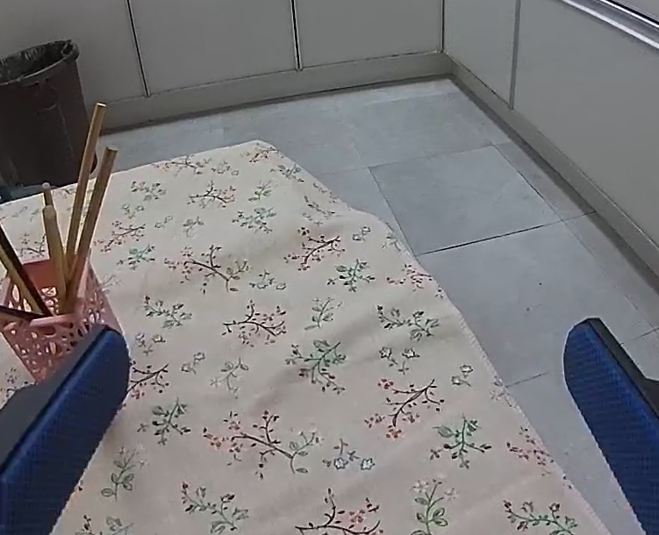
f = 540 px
Prompt: Quick check: how far is pixel (70, 344) from pixel (185, 39) in millimetres? Tell me briefly.
Response: About 1058 millimetres apart.

Prompt: Distance of pixel (46, 366) from camera < 200 millimetres?
Response: Nope

Prompt: Quick one: depth of pixel (70, 344) in millimetres? Tell me briefly.
Response: Somewhere near 372 millimetres.

Prompt: Is pixel (160, 18) farther from the camera than pixel (30, 225), or is it the other way around? Tell me briefly.
Response: Farther: pixel (160, 18)

Prompt: Tell me the depth offset from pixel (445, 367) to pixel (185, 39). Measure in millimetres. Tell me briefly.
Response: 800 millimetres farther.

Prompt: How far off is pixel (433, 441) from whoever took this picture in millimetres? Answer in a sentence.
Response: The camera is 368 millimetres from pixel (433, 441).

Prompt: Taking depth into account, what's the distance between pixel (30, 225) and pixel (160, 18) in millimetres? Tell me briefly.
Response: Looks like 803 millimetres.

